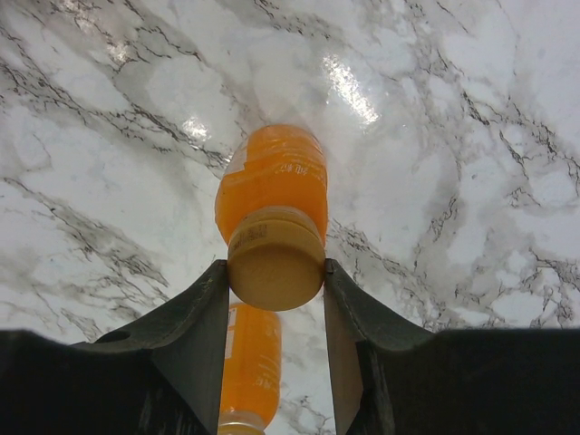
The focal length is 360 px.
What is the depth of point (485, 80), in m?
0.218
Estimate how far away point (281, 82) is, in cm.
21.4
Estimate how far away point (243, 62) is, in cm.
20.8
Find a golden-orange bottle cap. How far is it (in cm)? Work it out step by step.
Pixel: (276, 256)
Edges: (276, 207), (276, 310)
Size in the image = 310 - 207 = 103 px
Real size: about 4.2 cm
Depth = focal length * real size / size in the image = 360 * 4.2 / 103 = 14.7 cm
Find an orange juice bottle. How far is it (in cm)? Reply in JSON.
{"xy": [270, 199], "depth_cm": 16.7}
